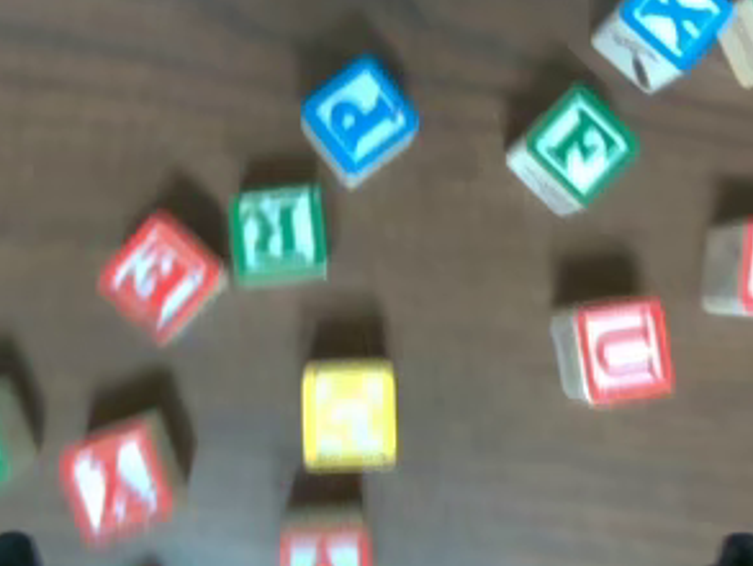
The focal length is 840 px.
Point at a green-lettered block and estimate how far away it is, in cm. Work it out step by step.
Pixel: (278, 230)
Edges: (273, 188), (283, 280)
Apparent size = √((283 − 273)² + (280 − 188)²) = 93 px
Real size ≈ 3.0 cm
Distance = focal length × real size ÷ apparent size = 840 × 3.0 ÷ 93 = 27.1 cm
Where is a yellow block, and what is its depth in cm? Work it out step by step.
Pixel: (348, 392)
Edges: (349, 361), (349, 469)
Apparent size = 469 − 361 = 108 px
Real size ≈ 3.5 cm
Distance = focal length × real size ÷ apparent size = 840 × 3.5 ÷ 108 = 27.2 cm
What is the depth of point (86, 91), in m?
0.302
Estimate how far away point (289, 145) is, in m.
0.305
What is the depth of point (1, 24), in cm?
30.1
